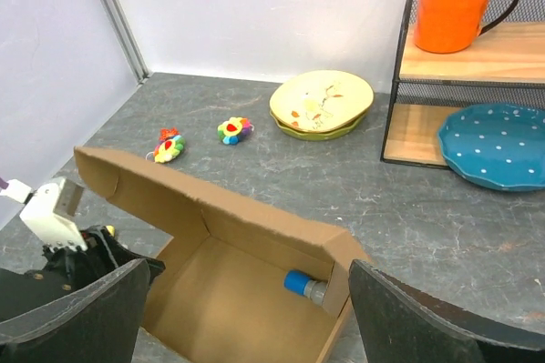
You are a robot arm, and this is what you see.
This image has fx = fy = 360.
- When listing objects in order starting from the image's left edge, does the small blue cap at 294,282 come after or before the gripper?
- After
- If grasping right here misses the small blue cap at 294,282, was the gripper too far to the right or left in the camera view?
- Left
